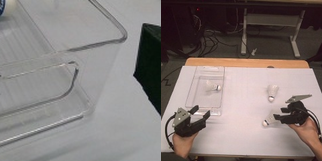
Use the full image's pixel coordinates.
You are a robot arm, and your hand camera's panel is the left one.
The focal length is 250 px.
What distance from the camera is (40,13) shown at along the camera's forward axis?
27.1 centimetres

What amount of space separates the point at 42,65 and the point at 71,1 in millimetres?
93

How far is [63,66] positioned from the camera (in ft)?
0.471

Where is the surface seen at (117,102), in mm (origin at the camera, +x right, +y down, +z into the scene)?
(31, 19, 225)

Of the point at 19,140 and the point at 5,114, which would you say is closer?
the point at 5,114

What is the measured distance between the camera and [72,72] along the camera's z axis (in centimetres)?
15.1

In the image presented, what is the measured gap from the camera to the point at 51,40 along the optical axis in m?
0.261

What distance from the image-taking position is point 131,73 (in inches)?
10.07

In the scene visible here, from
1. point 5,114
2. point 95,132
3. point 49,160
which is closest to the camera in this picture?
point 5,114

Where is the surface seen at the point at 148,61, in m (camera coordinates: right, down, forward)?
(0.027, -0.008, 0.103)

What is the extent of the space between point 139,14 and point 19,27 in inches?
6.69

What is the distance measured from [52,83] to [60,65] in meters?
0.016

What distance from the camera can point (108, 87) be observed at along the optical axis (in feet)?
0.770

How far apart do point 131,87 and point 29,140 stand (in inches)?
4.33

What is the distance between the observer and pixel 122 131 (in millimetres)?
204

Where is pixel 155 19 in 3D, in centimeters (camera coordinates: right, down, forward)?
(10.1, -8.4, 34.7)

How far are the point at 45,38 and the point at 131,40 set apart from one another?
102 millimetres

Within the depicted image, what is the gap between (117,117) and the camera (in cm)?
21.3

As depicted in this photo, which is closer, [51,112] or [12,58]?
[51,112]

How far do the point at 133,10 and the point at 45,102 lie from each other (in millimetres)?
239

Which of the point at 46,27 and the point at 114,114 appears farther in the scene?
the point at 46,27

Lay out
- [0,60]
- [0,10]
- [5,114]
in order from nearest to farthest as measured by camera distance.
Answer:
[5,114], [0,60], [0,10]

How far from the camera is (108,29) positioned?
0.174 meters
